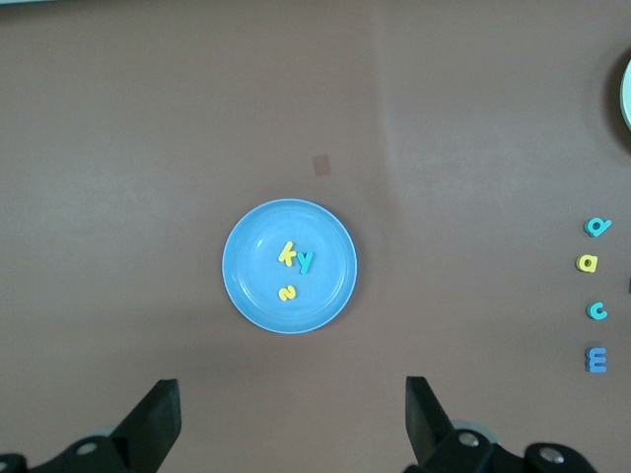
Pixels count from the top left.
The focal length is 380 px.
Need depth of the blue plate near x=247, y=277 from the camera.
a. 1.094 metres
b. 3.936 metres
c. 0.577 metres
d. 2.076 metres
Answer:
c
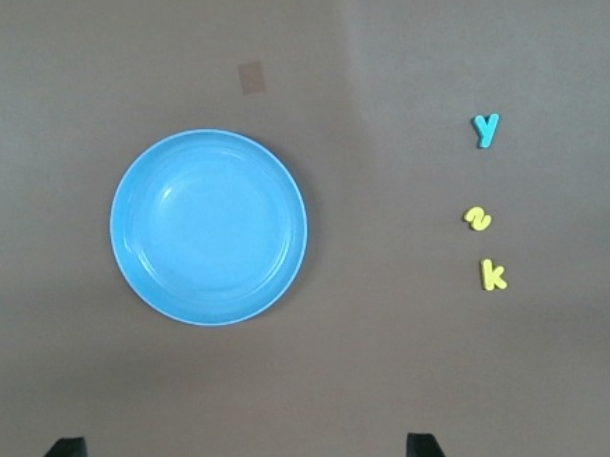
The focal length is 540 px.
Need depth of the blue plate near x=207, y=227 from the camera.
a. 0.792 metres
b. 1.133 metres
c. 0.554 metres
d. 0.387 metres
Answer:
c
